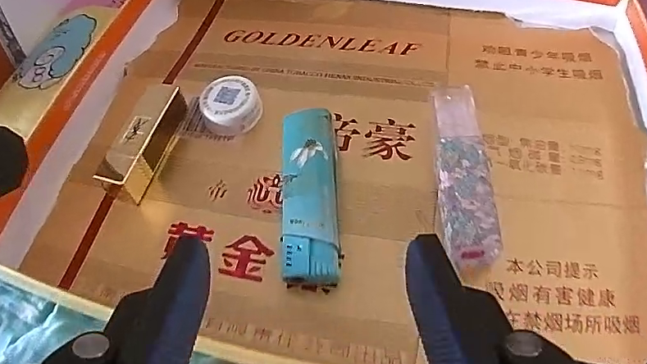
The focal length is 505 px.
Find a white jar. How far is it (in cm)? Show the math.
Location: (227, 105)
Opposite edges: (199, 110), (261, 102)
Apparent size = √((261 − 199)² + (110 − 102)²) = 63 px
Physical size ≈ 3.0 cm
Distance from the camera = focal length × physical size / apparent size = 505 × 3.0 / 63 = 24.0 cm
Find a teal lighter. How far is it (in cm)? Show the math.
Location: (312, 192)
Opposite edges: (280, 199), (338, 199)
Apparent size = 338 − 280 = 58 px
Physical size ≈ 2.3 cm
Distance from the camera = focal length × physical size / apparent size = 505 × 2.3 / 58 = 20.0 cm
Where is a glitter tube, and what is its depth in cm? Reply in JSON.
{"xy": [464, 180], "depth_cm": 18.9}
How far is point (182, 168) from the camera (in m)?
0.232
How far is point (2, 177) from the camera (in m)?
0.121
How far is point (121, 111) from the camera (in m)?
0.261
